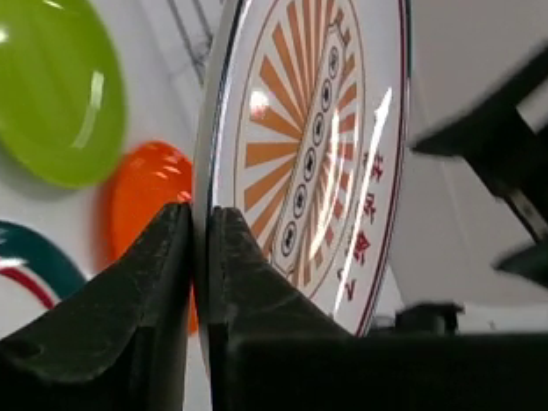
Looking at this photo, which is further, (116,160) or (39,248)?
(116,160)

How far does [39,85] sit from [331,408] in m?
0.430

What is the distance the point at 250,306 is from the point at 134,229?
418 mm

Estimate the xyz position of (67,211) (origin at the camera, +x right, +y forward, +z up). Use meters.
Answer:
(-0.134, 0.441, -0.004)

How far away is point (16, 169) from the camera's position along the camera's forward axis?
1.320 feet

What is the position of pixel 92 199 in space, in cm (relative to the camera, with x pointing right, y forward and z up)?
(-12.5, 46.6, 0.4)

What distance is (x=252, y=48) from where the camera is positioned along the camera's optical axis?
0.521ft

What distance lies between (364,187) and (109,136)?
285 mm

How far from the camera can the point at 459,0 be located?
3.077 ft

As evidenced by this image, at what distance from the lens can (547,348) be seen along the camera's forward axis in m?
0.036

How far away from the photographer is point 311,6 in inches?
7.10

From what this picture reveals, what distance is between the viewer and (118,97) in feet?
1.621

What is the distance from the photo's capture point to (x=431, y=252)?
1126 mm

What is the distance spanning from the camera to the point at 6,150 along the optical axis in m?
0.396

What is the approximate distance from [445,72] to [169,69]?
20.44 inches

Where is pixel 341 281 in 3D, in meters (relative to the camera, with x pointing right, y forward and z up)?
(0.022, 0.231, -0.025)

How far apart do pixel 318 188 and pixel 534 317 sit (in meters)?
0.711

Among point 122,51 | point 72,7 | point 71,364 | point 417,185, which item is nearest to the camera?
point 71,364

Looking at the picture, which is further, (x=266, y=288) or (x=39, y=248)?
(x=39, y=248)

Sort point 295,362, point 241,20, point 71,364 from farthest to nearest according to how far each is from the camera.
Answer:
point 241,20 > point 71,364 > point 295,362

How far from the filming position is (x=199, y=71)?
655mm

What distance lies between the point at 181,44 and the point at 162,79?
0.212ft

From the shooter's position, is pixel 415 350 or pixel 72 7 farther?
pixel 72 7
